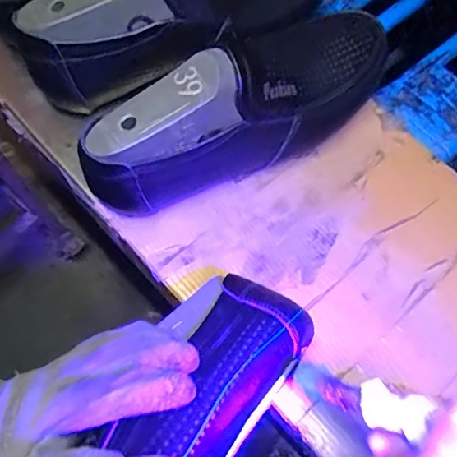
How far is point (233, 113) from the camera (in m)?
0.330
